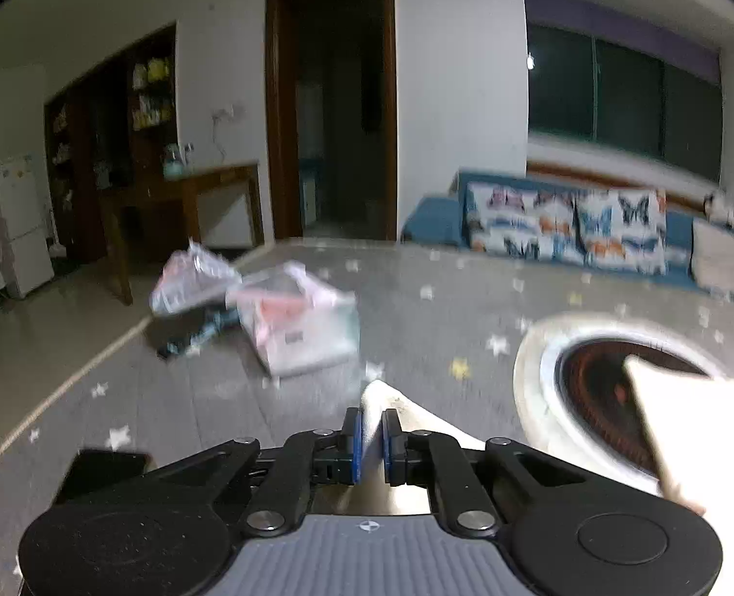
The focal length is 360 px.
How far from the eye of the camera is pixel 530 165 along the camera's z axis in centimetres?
198.5

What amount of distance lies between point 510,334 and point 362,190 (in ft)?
10.90

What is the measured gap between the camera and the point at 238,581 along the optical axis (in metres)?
0.04

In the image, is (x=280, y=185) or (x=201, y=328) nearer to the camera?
(x=201, y=328)

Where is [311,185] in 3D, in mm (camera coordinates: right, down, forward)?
(-542, -1107, 3392)

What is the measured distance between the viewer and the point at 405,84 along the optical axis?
184.7 centimetres

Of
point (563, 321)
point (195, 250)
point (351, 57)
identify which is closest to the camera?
point (195, 250)

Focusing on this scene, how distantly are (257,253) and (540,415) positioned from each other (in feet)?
1.73

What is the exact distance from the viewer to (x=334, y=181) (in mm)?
3565

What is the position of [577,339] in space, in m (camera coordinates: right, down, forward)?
(0.231, 0.041, 0.345)

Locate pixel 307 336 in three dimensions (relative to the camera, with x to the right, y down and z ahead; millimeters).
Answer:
(-49, 31, 290)

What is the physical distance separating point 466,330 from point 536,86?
2.73m

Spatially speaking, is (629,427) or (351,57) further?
(351,57)

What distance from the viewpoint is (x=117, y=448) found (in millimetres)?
206

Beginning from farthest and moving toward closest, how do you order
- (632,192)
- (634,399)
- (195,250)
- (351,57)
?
(351,57) > (632,192) > (195,250) > (634,399)

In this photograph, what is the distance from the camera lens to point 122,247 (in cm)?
200.7

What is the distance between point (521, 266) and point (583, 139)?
2.53 metres

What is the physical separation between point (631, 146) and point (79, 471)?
3319mm

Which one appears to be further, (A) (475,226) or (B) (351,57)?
(B) (351,57)

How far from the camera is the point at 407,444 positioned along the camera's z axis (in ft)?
0.34

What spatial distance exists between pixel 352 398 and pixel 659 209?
2.18 metres

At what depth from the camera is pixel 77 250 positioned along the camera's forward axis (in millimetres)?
3050

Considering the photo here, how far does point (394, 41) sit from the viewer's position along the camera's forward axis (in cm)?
173.9
